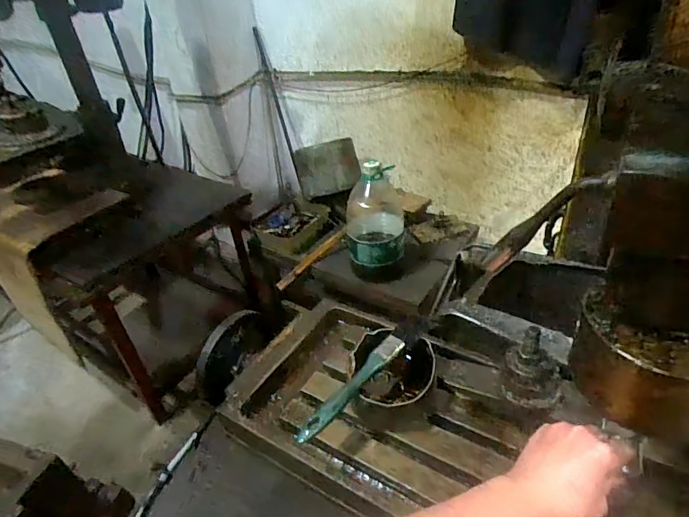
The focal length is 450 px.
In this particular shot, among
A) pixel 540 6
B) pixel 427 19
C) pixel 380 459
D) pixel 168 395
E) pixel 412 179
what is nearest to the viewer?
pixel 380 459

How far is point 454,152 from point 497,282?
0.967 metres

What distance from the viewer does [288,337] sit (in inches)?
26.60

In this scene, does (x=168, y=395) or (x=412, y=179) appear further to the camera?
(x=412, y=179)

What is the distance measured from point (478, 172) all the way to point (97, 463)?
178.1 centimetres

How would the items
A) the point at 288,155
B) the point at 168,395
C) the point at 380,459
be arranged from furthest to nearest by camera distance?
the point at 288,155 > the point at 168,395 > the point at 380,459

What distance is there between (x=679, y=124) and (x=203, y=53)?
1928 millimetres

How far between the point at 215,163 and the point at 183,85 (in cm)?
36.1

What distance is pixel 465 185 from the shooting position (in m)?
1.717

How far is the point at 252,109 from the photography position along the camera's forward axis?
6.589 ft

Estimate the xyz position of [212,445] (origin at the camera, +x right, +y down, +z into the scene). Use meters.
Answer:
(-0.447, 0.635, 1.527)

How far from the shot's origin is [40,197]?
60.80 inches

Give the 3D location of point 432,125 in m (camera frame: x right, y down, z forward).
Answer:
(0.331, -0.496, 1.678)

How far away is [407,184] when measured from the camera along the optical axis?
189.9 centimetres

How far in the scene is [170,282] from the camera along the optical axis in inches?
80.15

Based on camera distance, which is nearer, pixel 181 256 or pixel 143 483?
pixel 143 483

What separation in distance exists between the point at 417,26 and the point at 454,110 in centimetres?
30.5

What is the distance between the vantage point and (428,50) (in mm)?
1523

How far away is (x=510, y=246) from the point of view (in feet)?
1.144

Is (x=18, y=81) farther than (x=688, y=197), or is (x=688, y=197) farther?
(x=18, y=81)

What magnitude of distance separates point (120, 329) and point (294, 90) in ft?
4.012

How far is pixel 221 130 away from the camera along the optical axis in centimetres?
202.8

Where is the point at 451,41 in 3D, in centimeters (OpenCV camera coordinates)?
(34.6, -70.1, 144.8)
